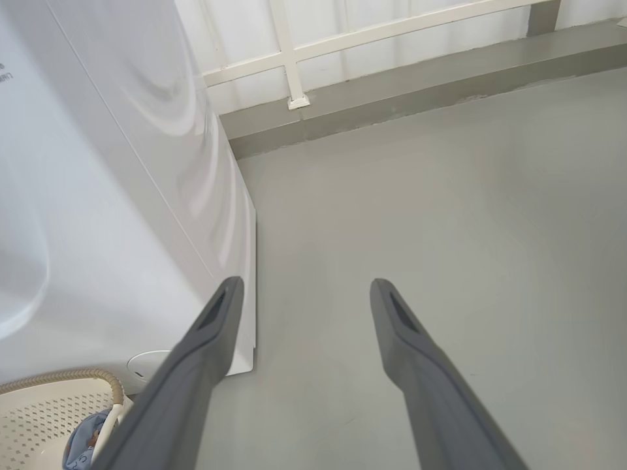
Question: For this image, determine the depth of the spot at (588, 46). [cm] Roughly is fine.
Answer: That's 91 cm.

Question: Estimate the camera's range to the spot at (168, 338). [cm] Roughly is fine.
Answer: 39 cm.

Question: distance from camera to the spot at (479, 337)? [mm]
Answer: It's 458 mm away.

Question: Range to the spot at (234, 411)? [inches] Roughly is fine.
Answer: About 18 in.

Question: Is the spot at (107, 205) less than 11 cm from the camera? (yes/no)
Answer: No.

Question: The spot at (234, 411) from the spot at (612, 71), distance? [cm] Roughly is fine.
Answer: Somewhere around 129 cm.

